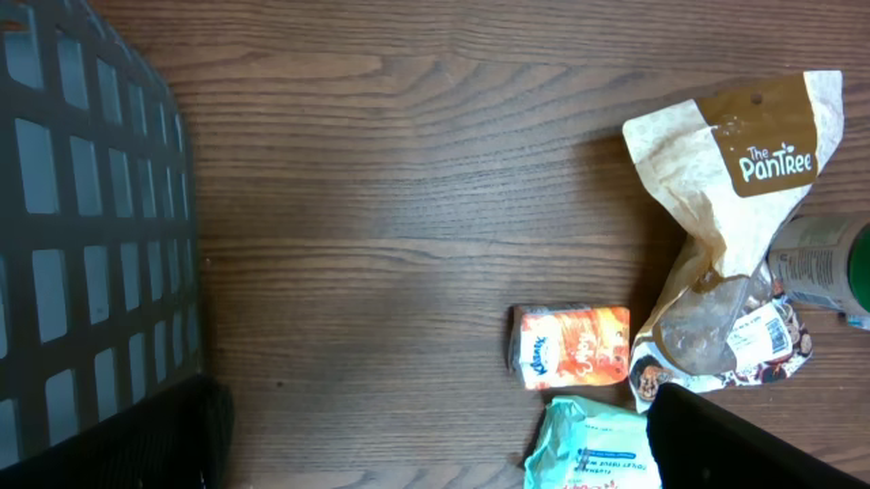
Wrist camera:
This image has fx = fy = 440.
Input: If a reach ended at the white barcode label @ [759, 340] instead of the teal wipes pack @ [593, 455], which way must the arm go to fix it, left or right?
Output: Left.
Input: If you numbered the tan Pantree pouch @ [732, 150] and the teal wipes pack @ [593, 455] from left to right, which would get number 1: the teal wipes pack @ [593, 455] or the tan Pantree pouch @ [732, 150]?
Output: The teal wipes pack.
